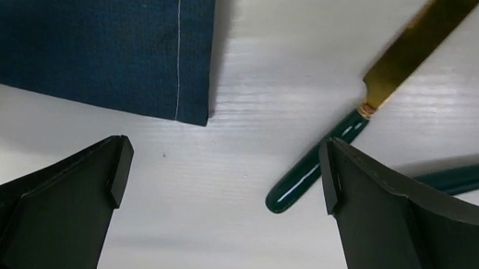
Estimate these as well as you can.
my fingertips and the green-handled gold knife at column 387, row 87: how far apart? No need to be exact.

0.08 m.

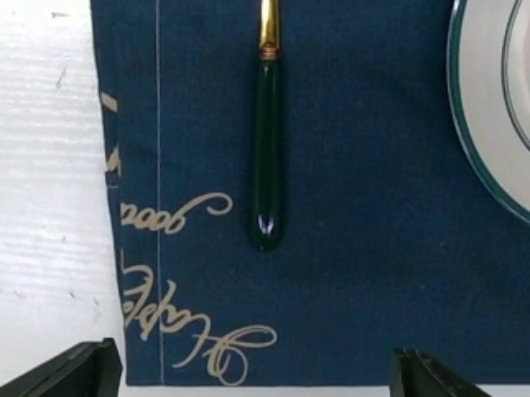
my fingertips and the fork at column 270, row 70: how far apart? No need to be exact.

0.15 m.

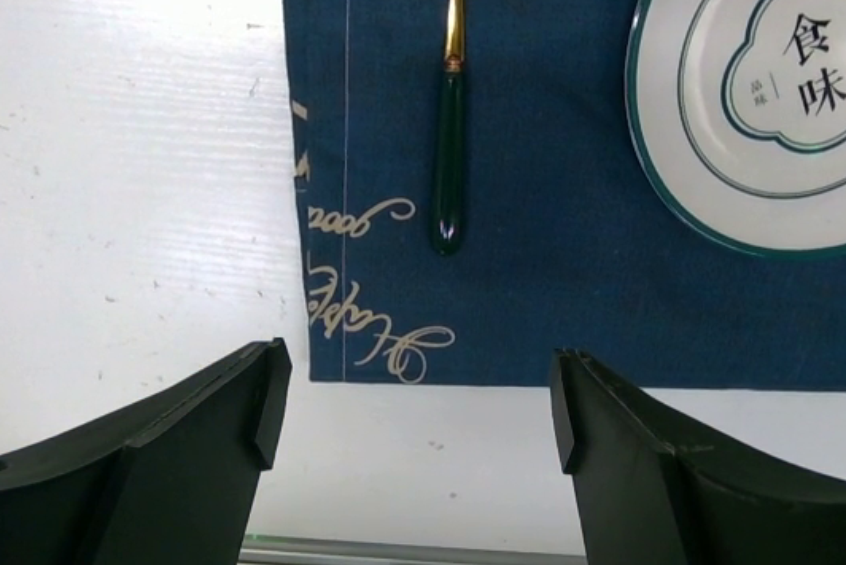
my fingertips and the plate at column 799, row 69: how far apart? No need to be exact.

0.22 m.

